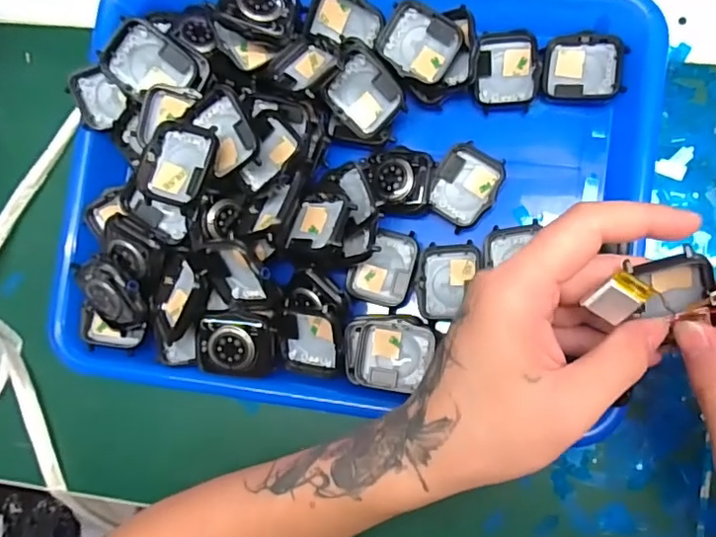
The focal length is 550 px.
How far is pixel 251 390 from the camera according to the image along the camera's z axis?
312mm

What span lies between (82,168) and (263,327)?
15.1cm

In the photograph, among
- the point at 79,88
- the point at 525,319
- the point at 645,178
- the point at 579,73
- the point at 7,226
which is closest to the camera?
the point at 525,319

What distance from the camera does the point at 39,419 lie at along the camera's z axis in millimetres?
370

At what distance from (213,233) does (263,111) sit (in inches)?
2.87

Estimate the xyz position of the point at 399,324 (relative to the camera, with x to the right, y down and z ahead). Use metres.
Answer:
(0.024, 0.031, 0.300)

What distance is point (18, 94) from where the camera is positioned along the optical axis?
1.365ft

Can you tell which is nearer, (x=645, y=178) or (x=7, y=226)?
(x=645, y=178)

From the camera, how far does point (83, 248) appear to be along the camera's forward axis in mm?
350

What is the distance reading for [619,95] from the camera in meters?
0.303

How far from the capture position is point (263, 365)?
311mm

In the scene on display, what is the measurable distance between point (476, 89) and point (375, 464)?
0.715 feet

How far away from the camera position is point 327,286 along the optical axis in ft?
1.008

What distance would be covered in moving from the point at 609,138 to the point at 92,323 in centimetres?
32.2

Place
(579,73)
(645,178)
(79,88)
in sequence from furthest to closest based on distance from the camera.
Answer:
(79,88) > (579,73) > (645,178)

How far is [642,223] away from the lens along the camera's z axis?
19.4 cm

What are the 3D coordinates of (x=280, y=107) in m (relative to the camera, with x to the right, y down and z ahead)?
(-0.041, -0.089, 0.319)

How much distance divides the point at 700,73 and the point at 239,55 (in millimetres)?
268

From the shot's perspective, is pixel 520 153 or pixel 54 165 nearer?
pixel 520 153

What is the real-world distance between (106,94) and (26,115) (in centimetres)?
10.2

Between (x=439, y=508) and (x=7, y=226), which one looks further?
(x=7, y=226)

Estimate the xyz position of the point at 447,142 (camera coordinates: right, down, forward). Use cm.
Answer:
(5.6, -7.5, 33.3)

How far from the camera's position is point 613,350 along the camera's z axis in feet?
0.676
